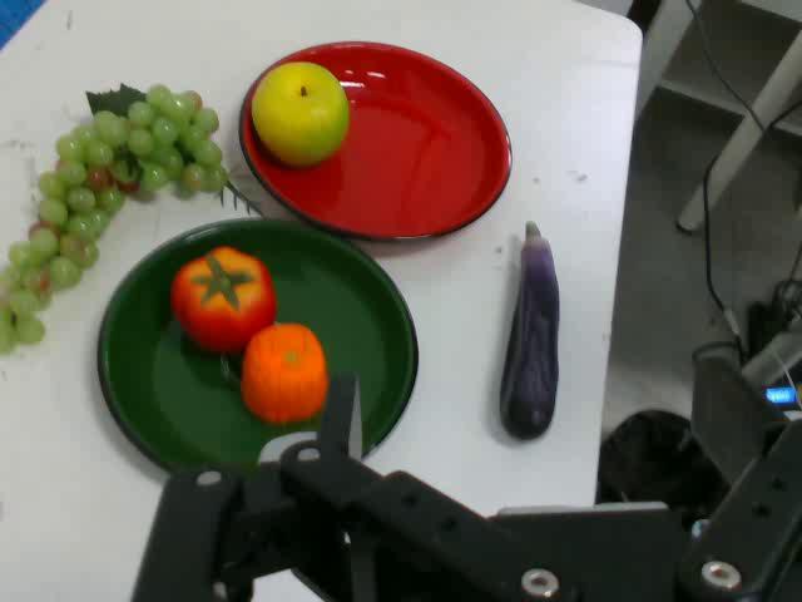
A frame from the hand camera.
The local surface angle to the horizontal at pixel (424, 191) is 5°.
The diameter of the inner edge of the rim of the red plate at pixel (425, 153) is 22.8 centimetres.
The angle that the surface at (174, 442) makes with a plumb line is 45°.
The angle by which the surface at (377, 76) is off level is 38°.
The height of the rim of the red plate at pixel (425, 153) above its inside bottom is 3.4 centimetres.
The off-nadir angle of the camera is 35°.
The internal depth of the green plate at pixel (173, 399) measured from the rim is 3.0 centimetres.
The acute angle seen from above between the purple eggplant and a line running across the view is 79°.
